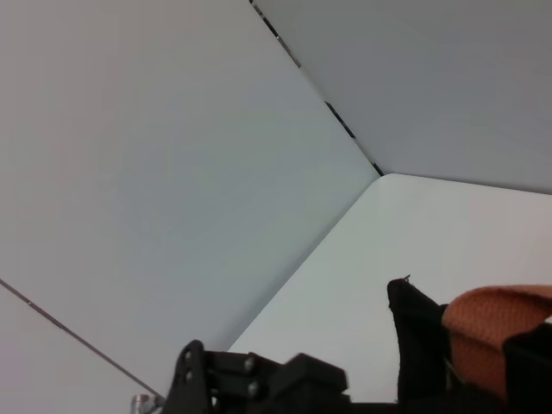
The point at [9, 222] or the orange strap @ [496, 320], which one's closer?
The orange strap @ [496, 320]
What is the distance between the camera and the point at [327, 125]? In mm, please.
698 millimeters
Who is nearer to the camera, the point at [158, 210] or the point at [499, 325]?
The point at [499, 325]
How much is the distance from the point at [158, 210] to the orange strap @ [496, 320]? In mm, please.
480 millimeters
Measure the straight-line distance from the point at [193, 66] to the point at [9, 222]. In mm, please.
261 millimeters
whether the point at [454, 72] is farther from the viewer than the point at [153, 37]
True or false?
False
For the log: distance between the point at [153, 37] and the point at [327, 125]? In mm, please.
246 millimeters
